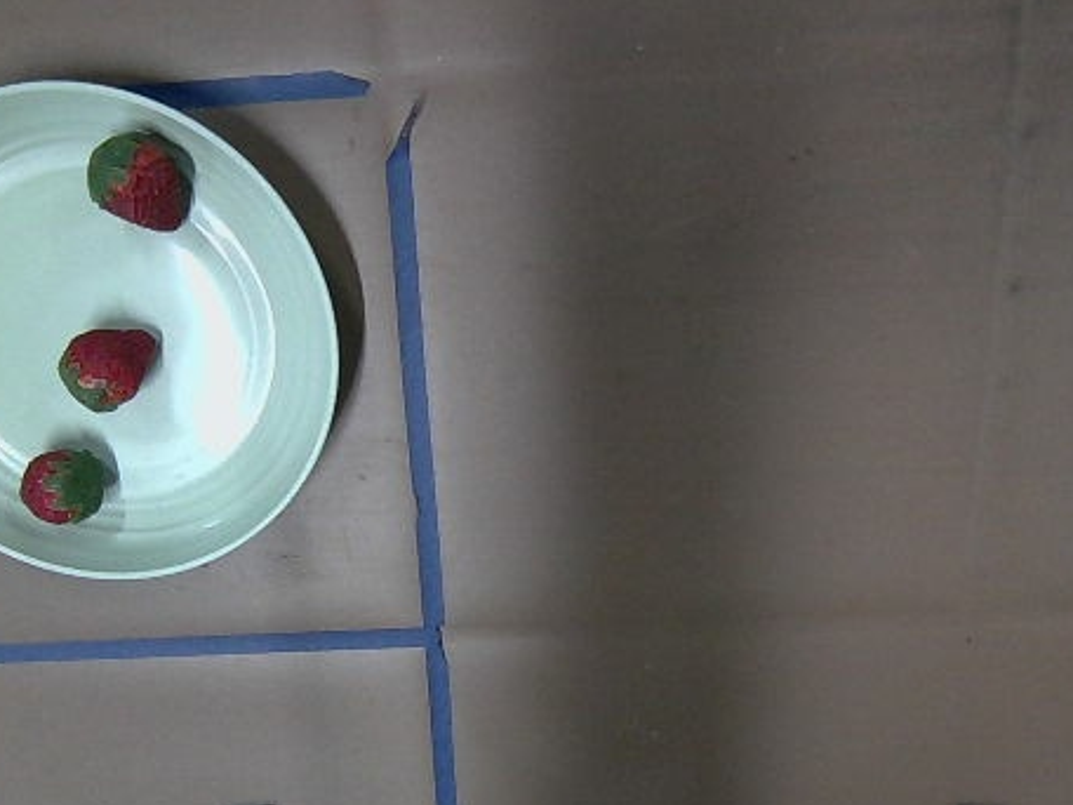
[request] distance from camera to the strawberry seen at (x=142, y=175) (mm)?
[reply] 407 mm.
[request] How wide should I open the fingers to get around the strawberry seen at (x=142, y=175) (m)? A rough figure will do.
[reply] 0.04 m.
